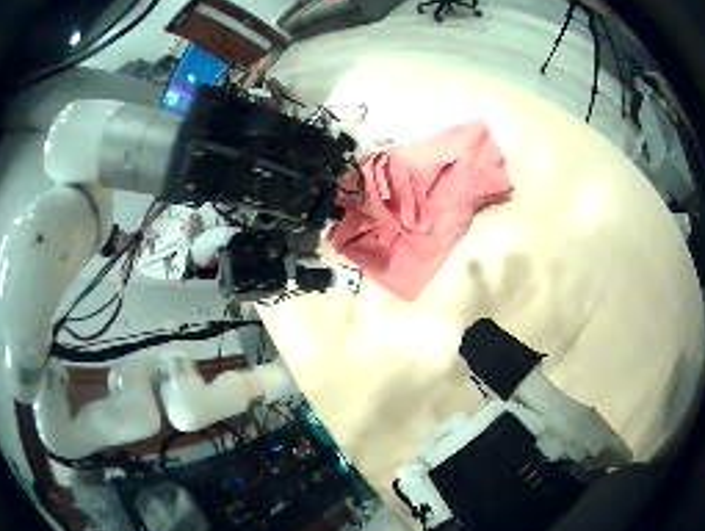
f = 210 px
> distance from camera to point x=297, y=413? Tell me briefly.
Judging by eye, point x=297, y=413 is 475 millimetres from the camera.
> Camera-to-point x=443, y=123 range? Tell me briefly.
Point x=443, y=123 appears at a camera distance of 318 millimetres.
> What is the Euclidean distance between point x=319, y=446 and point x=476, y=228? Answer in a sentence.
Point x=476, y=228 lies at a distance from point x=319, y=446 of about 609 millimetres.
